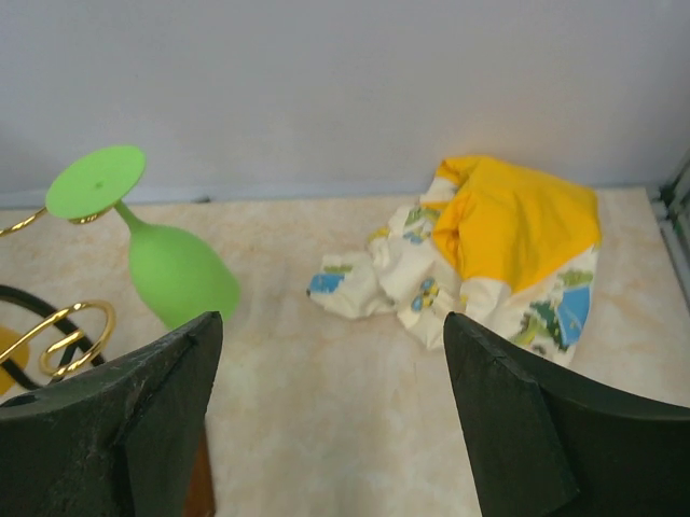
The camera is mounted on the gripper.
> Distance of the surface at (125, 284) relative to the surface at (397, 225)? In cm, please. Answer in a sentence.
The segment joining the surface at (397, 225) and the surface at (125, 284) has a length of 37.2 cm.
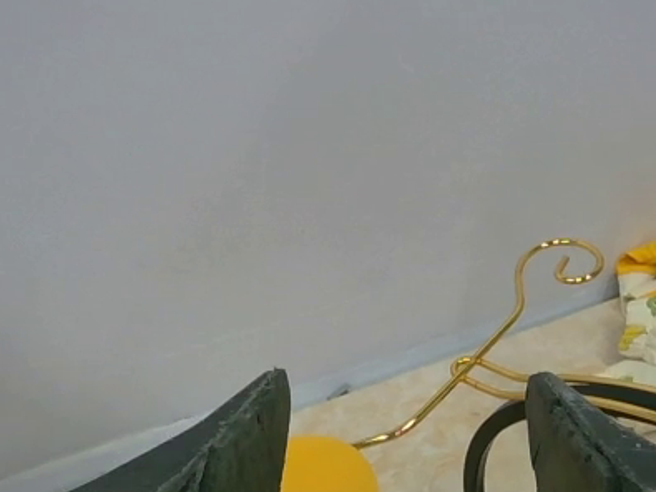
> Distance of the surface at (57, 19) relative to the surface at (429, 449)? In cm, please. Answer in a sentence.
The segment joining the surface at (429, 449) and the surface at (57, 19) has a length of 44.8 cm.
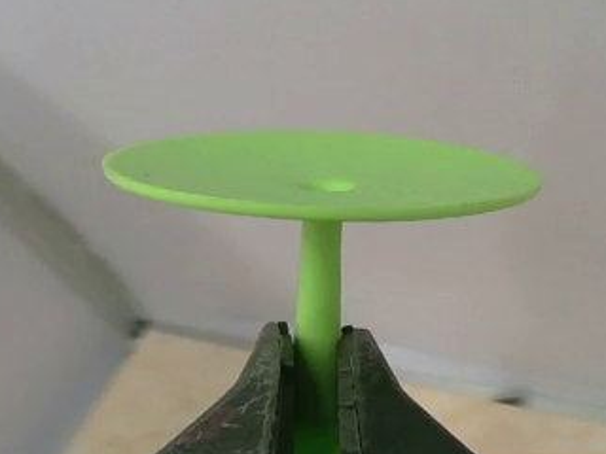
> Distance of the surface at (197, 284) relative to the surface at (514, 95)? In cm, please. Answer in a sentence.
The segment joining the surface at (514, 95) and the surface at (197, 284) has a length of 53.3 cm.
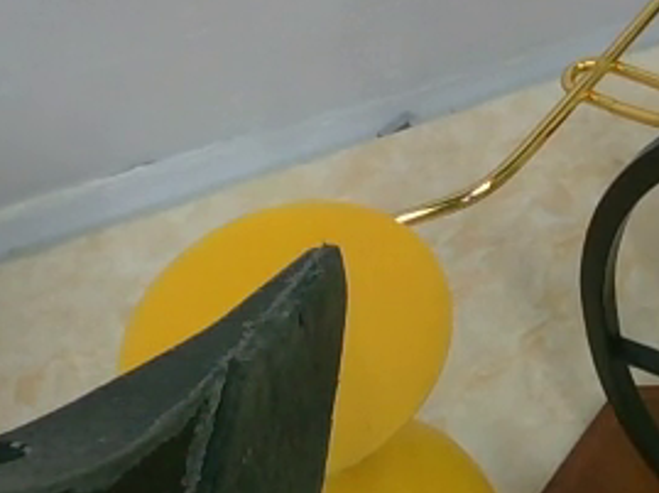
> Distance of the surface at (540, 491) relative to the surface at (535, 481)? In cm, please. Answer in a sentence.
The segment joining the surface at (535, 481) and the surface at (540, 491) has a length of 0.5 cm.
